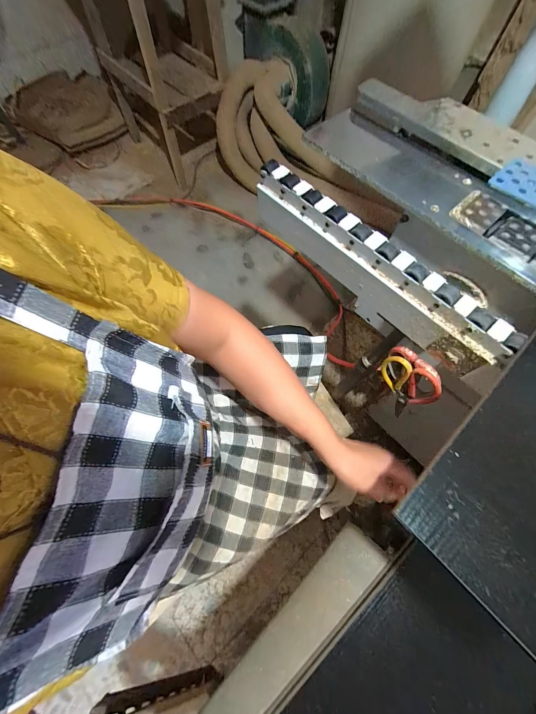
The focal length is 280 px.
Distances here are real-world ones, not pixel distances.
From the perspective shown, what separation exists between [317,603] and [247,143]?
208.2 cm

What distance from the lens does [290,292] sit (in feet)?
4.864

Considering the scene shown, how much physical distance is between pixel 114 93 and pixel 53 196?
107.89 inches

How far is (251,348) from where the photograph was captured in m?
0.357

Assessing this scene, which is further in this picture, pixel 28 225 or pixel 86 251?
pixel 86 251

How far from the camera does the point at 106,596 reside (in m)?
0.197

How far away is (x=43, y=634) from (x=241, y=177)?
85.15 inches

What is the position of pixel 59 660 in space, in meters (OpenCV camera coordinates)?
(-0.134, 0.196, 0.178)

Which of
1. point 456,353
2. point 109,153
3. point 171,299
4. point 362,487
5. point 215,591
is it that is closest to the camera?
point 171,299

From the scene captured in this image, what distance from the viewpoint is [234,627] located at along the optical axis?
95.1 centimetres

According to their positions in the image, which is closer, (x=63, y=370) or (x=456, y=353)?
(x=63, y=370)

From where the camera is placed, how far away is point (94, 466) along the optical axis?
203 millimetres

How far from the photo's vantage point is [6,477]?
156 millimetres

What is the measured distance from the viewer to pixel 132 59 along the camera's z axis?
1.459 m

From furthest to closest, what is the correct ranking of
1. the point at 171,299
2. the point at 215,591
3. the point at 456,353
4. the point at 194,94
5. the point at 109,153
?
1. the point at 109,153
2. the point at 194,94
3. the point at 215,591
4. the point at 456,353
5. the point at 171,299

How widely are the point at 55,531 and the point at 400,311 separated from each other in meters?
0.458

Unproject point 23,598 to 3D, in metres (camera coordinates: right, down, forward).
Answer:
(-0.143, 0.142, 0.162)

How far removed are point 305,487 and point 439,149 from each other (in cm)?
60.9

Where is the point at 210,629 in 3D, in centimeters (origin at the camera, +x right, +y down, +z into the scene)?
(-19.9, 94.3, 95.6)

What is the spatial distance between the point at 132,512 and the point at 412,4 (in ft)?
6.672

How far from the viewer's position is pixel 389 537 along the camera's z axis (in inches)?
19.27

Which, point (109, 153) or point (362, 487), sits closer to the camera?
point (362, 487)

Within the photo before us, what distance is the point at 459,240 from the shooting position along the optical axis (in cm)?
40.5
